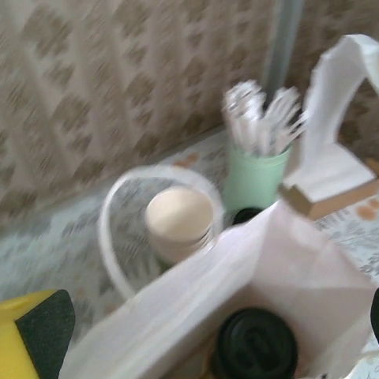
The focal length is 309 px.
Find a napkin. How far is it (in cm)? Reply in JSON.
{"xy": [371, 71], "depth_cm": 40.1}
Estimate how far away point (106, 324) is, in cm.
19.6
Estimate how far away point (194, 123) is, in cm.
78.1
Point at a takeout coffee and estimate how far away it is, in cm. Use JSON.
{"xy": [254, 343], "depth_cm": 32.0}
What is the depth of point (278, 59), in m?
0.841
